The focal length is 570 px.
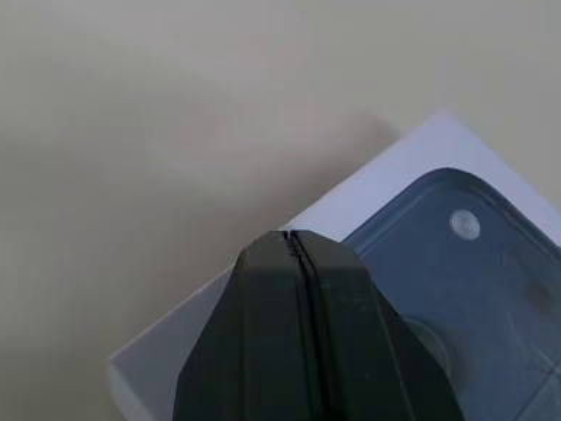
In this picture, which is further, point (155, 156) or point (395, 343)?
point (155, 156)

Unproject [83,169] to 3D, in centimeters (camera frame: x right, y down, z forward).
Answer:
(-4.5, -0.9, 12.7)

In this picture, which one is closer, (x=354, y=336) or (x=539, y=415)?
(x=354, y=336)

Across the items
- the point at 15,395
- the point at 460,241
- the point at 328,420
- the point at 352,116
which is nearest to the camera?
the point at 328,420

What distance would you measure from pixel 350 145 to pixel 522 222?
0.148ft

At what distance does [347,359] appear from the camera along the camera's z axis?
2.50 inches

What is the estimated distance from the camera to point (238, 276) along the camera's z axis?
0.079 metres

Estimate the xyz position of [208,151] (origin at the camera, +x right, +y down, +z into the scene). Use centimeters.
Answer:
(-1.8, -1.4, 13.7)

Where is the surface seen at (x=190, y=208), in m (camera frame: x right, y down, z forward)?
(-0.021, -0.001, 0.129)

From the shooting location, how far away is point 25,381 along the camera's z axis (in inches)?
4.11

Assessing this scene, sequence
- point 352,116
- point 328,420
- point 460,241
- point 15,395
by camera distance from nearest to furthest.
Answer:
point 328,420, point 15,395, point 460,241, point 352,116

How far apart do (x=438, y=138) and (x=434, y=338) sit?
0.045 m

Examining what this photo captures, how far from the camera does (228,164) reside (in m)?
0.137

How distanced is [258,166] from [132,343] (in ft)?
0.175

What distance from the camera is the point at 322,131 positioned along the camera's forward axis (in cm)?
14.8

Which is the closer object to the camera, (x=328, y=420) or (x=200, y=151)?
(x=328, y=420)

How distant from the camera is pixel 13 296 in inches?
4.37

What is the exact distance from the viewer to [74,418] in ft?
0.340

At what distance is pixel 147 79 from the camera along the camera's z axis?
142 mm

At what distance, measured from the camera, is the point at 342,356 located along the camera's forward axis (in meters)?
0.064

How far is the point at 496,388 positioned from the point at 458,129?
2.23 inches

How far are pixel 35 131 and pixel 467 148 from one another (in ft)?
0.324

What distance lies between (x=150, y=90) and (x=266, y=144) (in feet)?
0.105
